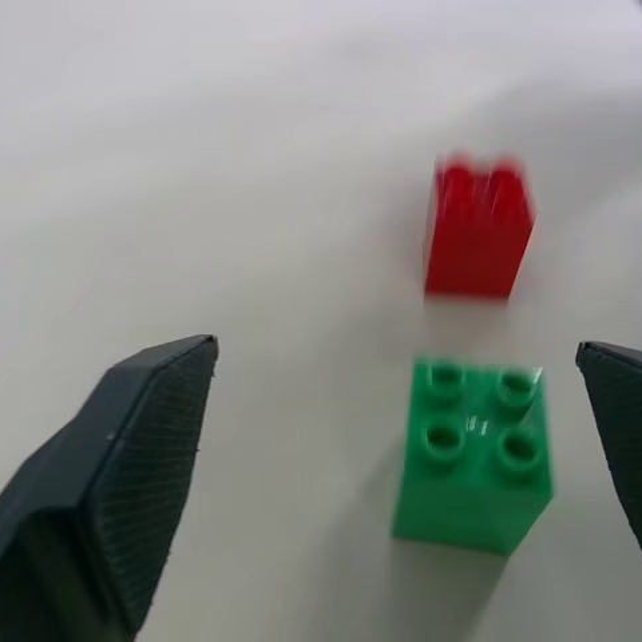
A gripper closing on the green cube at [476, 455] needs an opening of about 3.1 cm.
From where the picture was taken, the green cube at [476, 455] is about 11.2 cm away.
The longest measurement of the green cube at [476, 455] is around 4.5 cm.
